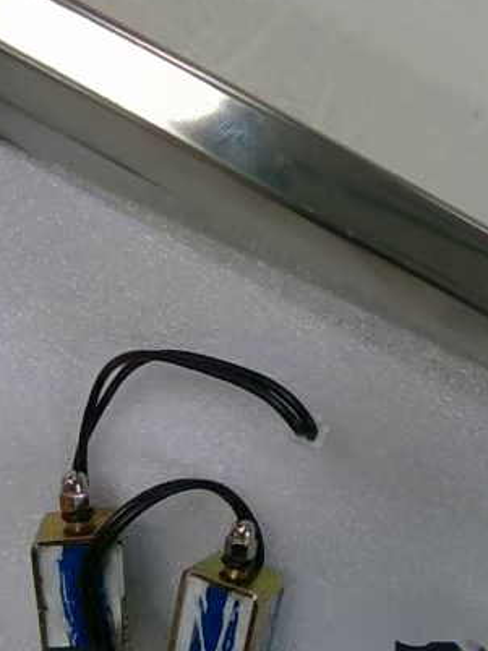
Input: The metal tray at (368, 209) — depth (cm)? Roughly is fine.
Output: It's roughly 10 centimeters from the lens.
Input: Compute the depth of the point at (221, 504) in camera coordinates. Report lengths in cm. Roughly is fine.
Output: Approximately 13 centimeters.
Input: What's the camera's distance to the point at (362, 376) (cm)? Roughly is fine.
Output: 13 centimeters from the camera.
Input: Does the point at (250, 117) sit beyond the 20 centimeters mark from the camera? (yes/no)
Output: no
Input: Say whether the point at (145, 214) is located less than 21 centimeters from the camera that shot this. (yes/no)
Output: yes
